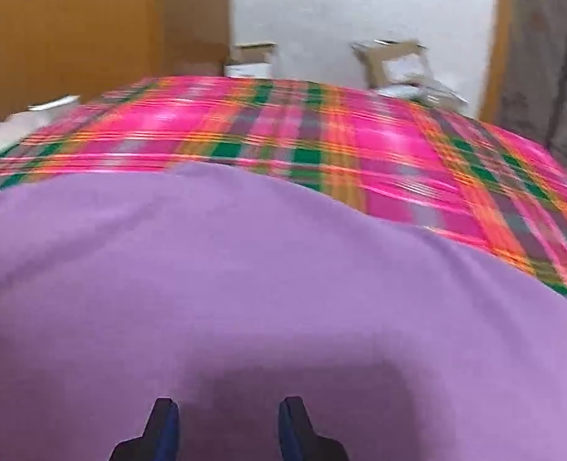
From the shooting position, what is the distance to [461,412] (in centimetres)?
13.3

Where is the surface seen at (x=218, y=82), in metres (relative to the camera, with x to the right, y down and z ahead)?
(-0.103, -0.262, 0.623)

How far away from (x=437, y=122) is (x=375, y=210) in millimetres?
327

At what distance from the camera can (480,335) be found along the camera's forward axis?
6.49 inches

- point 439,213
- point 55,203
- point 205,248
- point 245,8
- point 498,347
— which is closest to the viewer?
point 498,347

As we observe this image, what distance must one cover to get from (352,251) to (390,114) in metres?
0.382

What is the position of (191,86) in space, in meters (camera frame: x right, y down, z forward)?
(-0.145, -0.248, 0.598)

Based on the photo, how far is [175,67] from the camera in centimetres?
101.6

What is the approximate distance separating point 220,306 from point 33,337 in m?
0.093

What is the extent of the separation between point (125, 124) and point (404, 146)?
0.326 metres

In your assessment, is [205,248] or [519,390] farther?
[205,248]

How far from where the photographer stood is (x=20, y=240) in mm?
202

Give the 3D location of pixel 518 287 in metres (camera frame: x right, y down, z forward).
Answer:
(0.139, 0.025, 0.191)

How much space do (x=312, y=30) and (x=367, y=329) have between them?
4.614 ft

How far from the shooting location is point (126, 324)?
15.7 centimetres

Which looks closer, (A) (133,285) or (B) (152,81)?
(A) (133,285)

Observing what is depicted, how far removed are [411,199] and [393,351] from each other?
7.03 inches

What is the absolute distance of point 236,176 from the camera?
252 mm

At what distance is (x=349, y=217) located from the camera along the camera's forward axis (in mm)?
219

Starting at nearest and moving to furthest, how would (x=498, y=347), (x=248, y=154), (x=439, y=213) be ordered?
(x=498, y=347)
(x=439, y=213)
(x=248, y=154)

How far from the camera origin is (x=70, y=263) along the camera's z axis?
18.7cm

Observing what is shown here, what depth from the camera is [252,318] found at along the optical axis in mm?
164

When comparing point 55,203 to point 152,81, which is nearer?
point 55,203
